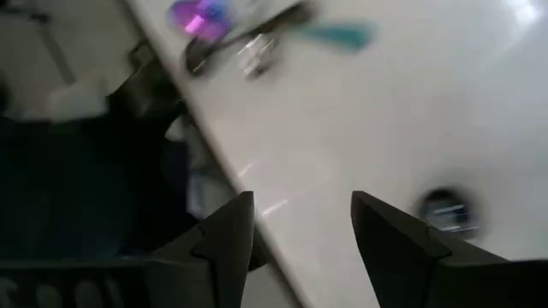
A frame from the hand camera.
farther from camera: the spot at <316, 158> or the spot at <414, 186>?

The spot at <316, 158>

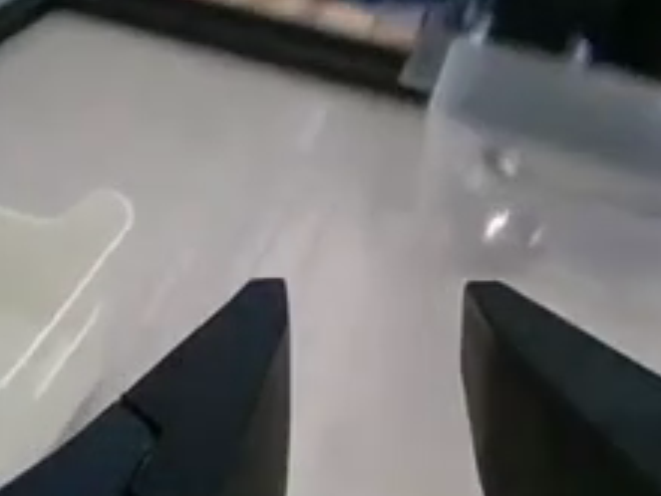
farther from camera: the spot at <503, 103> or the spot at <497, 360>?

The spot at <503, 103>

